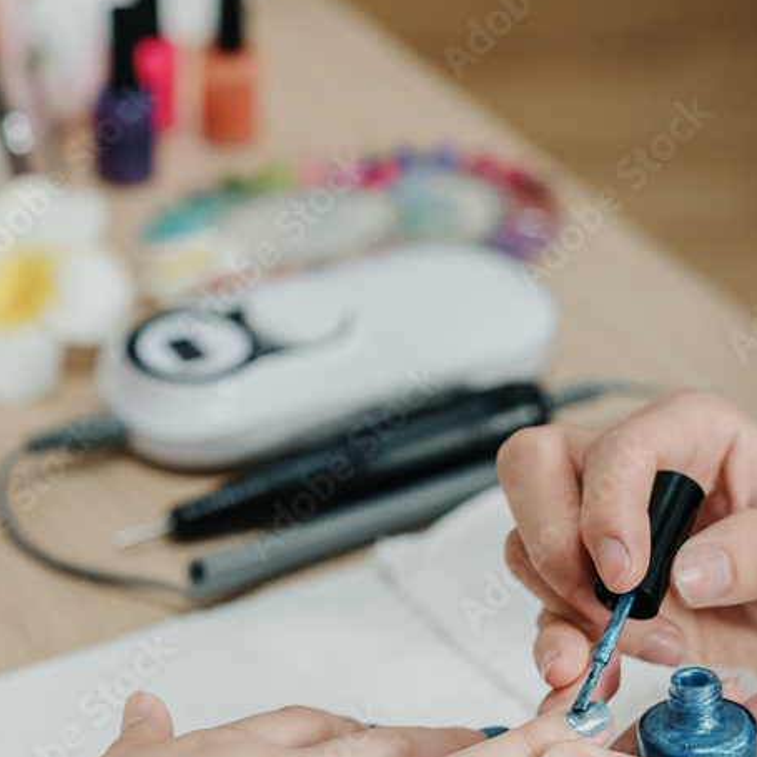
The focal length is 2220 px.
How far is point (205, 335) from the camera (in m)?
0.665
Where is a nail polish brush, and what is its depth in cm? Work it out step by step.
Position in the image: (648, 591)
Edge pixels: (578, 731), (687, 478)
Apparent span = √((687 - 578)² + (731 - 478)²) = 275 px
True span ≈ 6.7 cm
Distance = focal length × true span / apparent span = 2220 × 6.7 / 275 = 54.1 cm
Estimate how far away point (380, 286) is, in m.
0.689
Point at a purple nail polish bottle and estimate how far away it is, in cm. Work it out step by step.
Position in the image: (123, 110)
Edge pixels: (123, 9), (125, 183)
Apparent span = √((125 - 123)² + (183 - 9)²) = 174 px
True span ≈ 6.1 cm
Distance = focal length × true span / apparent span = 2220 × 6.1 / 174 = 77.8 cm
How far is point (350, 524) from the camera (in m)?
0.633
